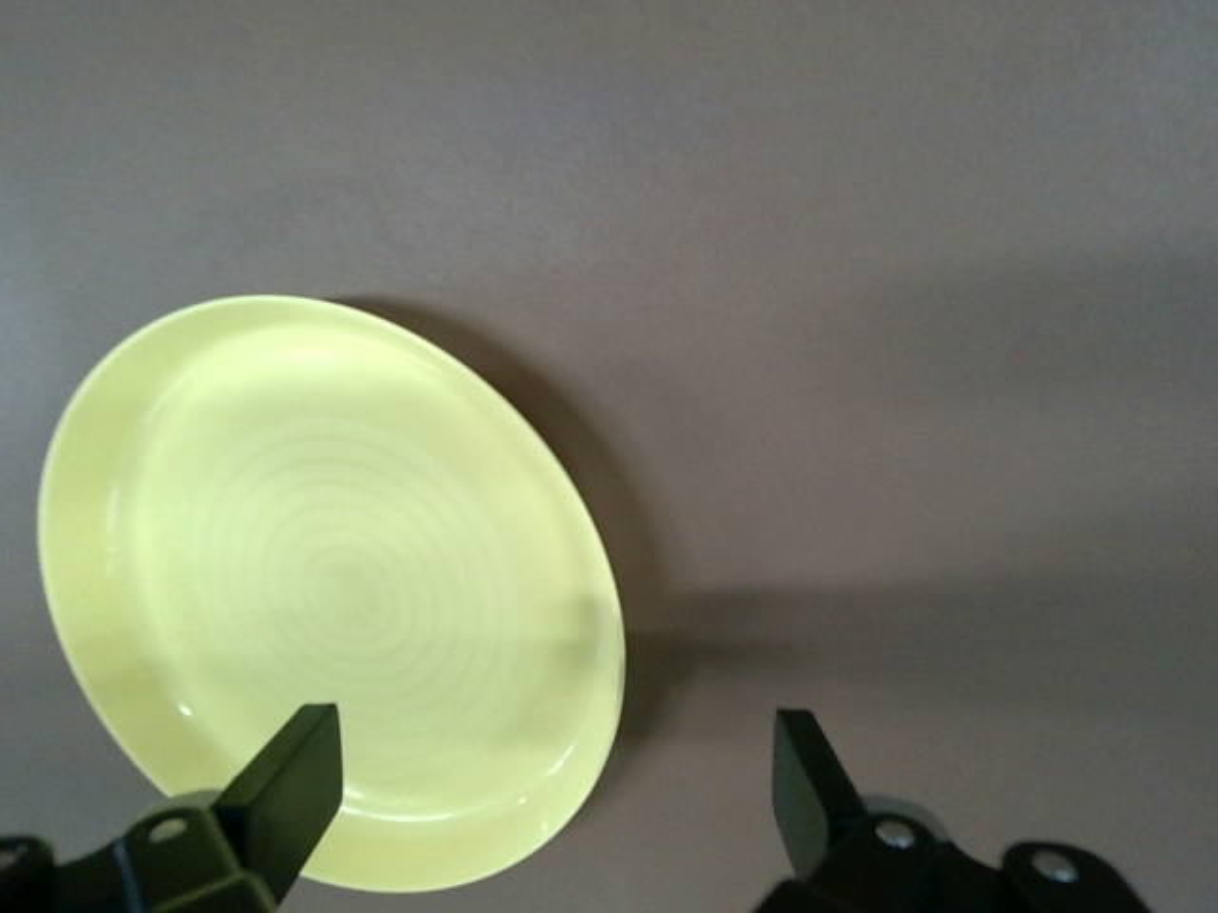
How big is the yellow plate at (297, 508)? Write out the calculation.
Actual size ≈ 18.1 cm
Edges: (60, 427), (608, 749)
Apparent size = √((608 − 60)² + (749 − 427)²) = 636 px
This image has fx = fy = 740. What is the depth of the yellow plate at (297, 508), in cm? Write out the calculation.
Distance from the camera = focal length × actual size ÷ apparent size = 740 × 18.1 ÷ 636 = 21.1 cm
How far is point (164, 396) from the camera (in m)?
0.210
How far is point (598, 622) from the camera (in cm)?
19.7
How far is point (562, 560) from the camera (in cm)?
19.7
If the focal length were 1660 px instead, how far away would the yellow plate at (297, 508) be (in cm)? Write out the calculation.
Distance from the camera = focal length × actual size ÷ apparent size = 1660 × 18.1 ÷ 636 = 47.2 cm
